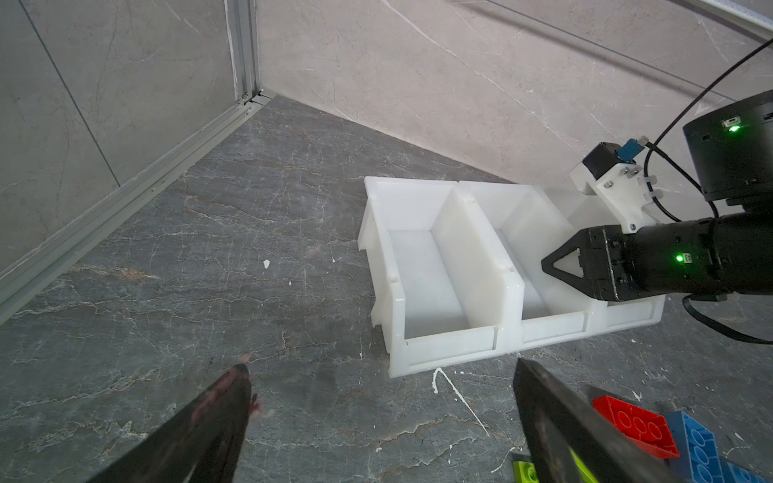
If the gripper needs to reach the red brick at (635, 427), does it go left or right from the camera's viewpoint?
right
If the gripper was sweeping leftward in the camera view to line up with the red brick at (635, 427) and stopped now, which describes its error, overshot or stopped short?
overshot
